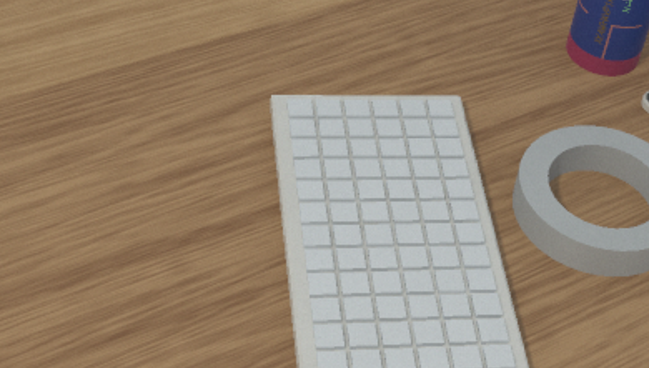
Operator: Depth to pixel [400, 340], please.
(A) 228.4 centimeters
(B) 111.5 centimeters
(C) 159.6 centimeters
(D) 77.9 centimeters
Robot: D
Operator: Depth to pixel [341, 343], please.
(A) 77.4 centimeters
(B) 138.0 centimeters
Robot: A
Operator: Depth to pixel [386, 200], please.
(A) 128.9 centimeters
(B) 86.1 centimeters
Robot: B
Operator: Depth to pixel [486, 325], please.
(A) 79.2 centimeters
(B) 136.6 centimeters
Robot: A
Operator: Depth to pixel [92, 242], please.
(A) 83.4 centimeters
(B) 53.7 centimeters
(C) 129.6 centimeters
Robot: A
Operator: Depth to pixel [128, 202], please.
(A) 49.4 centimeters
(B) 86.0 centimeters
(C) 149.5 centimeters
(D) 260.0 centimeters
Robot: B
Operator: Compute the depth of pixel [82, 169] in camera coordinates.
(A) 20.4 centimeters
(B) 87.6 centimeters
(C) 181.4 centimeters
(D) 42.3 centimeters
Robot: B
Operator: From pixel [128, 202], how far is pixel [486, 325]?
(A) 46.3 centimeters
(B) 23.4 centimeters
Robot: B
